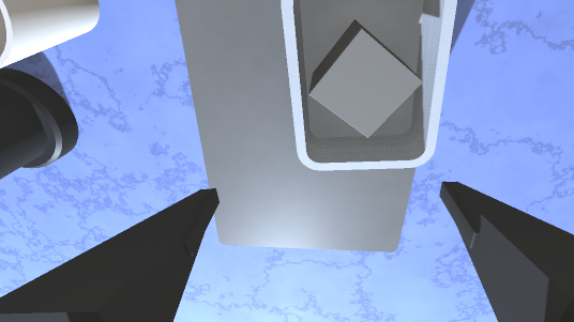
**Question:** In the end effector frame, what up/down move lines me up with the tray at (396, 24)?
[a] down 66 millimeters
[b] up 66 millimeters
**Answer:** b

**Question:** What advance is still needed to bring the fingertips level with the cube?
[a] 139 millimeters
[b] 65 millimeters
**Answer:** b

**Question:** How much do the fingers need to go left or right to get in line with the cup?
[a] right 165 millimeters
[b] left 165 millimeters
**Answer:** b

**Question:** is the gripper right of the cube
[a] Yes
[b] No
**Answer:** b

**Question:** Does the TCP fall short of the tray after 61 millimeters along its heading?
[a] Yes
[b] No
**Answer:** a

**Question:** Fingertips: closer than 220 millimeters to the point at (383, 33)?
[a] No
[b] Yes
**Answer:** b

